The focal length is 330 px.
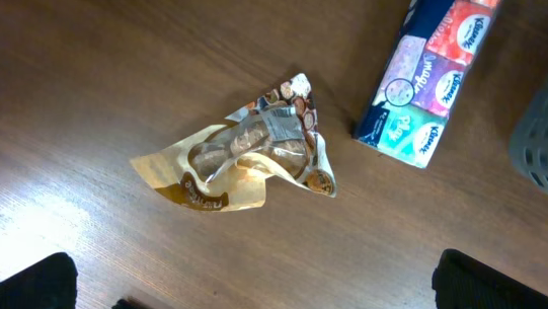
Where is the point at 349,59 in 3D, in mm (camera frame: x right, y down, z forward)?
(86, -108, 375)

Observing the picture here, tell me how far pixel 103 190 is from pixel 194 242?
0.131m

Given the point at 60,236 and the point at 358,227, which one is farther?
the point at 60,236

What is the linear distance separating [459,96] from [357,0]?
158mm

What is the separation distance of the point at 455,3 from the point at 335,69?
0.423 ft

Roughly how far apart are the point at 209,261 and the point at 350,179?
0.200 meters

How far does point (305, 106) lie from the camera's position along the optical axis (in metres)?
0.364

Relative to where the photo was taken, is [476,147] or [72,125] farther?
[72,125]

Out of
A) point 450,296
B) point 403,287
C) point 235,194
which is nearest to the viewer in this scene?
point 450,296

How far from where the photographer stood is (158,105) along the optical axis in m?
0.393

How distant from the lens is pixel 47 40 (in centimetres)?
39.5

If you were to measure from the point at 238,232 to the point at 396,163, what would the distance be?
20.4cm

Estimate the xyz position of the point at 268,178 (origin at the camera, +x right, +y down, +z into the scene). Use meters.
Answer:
(-0.006, 0.029, 0.392)

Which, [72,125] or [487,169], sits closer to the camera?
[487,169]

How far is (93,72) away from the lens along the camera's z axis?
0.395m

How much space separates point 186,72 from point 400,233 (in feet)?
1.036

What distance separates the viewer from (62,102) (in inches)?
15.76

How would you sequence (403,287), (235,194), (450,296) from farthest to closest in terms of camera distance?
(403,287), (235,194), (450,296)

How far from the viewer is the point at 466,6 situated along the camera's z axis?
12.11 inches

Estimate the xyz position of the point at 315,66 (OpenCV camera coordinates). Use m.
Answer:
(0.047, -0.101, 0.378)

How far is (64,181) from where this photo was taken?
40.9 centimetres

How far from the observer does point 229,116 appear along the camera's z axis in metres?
0.382

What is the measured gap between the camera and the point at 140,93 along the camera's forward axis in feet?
1.290
